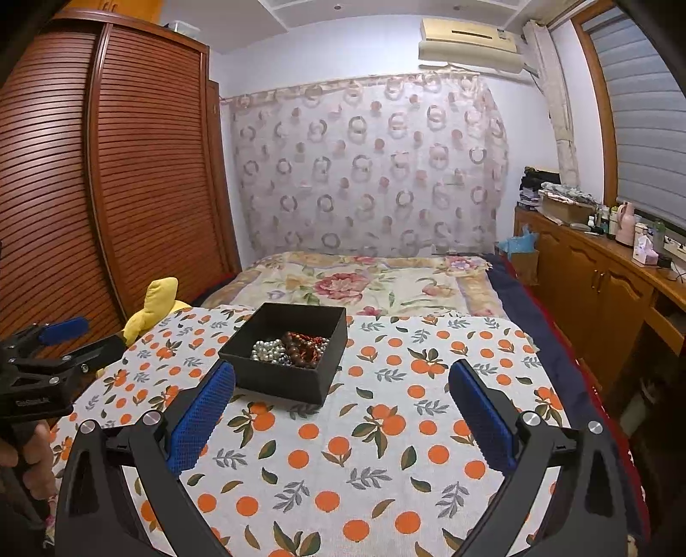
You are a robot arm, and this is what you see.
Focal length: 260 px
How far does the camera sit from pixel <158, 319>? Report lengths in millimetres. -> 602 millimetres
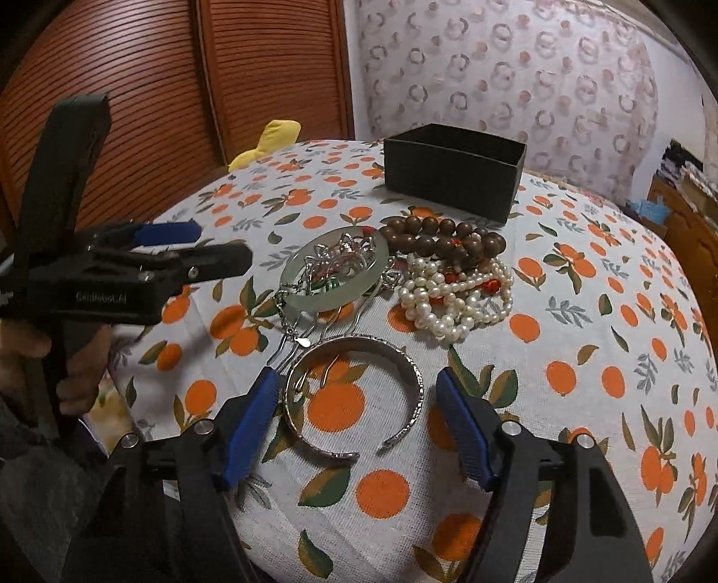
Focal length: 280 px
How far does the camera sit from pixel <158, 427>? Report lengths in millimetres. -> 110 millimetres
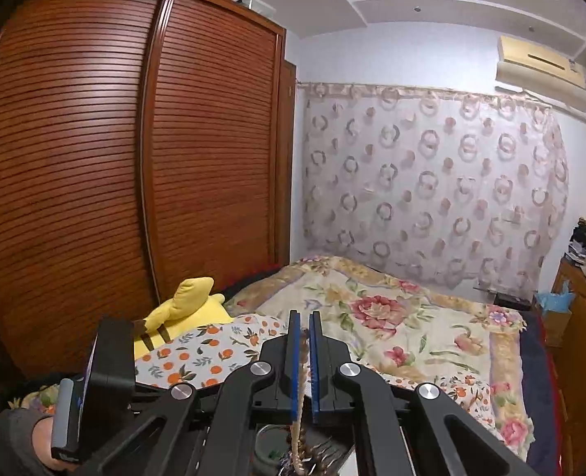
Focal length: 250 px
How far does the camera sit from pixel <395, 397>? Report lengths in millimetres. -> 63 millimetres
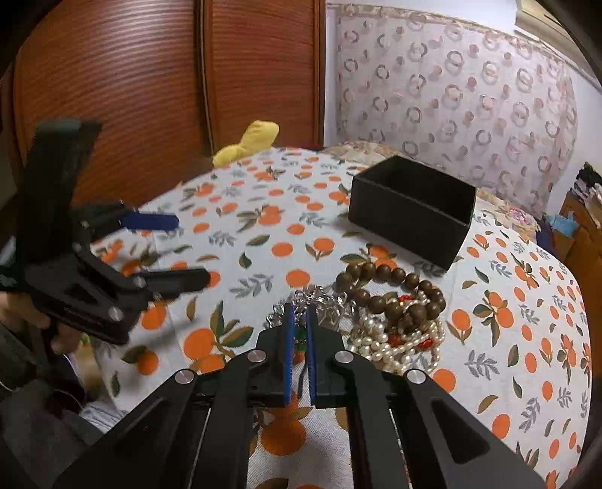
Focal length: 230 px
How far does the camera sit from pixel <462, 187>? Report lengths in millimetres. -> 243 millimetres
